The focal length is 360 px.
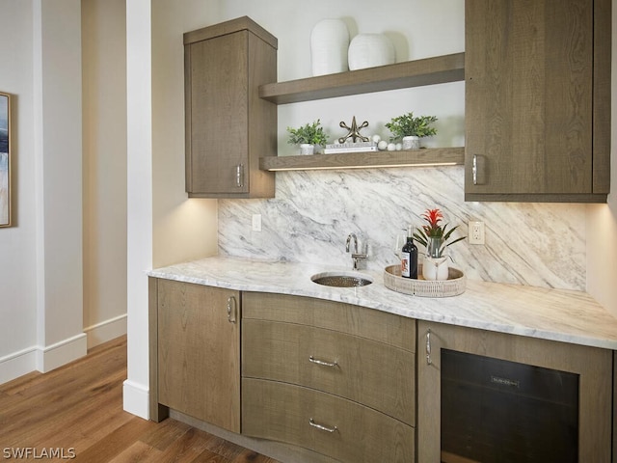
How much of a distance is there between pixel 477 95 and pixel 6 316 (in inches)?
134

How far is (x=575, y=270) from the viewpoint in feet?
5.73

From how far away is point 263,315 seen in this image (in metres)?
1.84

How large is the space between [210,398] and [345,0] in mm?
2520

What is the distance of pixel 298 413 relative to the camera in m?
1.77

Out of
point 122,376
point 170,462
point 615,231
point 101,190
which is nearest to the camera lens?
point 615,231

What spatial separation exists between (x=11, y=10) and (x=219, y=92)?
1793mm

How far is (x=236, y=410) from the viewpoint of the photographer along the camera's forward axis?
192 cm

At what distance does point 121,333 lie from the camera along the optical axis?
11.6ft

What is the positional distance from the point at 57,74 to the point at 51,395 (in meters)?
2.39

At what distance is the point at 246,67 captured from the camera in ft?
7.07

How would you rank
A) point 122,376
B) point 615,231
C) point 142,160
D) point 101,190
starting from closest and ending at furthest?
point 615,231, point 142,160, point 122,376, point 101,190

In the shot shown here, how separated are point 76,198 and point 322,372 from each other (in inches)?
101

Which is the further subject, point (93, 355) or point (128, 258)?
point (93, 355)

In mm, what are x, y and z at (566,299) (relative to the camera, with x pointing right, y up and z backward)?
(1155, -304, -1609)

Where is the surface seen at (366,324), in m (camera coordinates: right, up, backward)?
(0.26, -0.41, -1.60)

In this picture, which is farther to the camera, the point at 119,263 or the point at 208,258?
the point at 119,263

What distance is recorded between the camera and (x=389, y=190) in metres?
2.13

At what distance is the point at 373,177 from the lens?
2.18 m

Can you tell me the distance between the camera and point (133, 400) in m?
2.28

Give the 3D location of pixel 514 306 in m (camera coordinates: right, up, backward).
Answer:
(0.86, -0.31, -1.50)

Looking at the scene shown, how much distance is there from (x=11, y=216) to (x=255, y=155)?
193 cm
